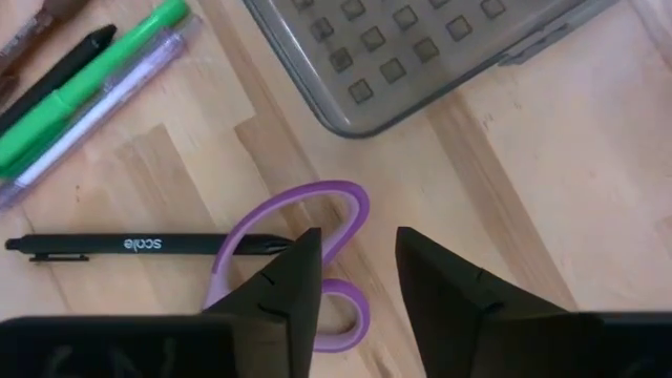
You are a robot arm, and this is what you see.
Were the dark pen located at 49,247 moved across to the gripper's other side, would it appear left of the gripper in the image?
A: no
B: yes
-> A
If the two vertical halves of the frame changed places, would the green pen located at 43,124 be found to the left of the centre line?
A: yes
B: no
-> B
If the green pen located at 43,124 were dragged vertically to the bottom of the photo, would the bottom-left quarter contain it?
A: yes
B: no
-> A
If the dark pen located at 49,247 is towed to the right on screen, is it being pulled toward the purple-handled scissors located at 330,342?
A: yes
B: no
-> A
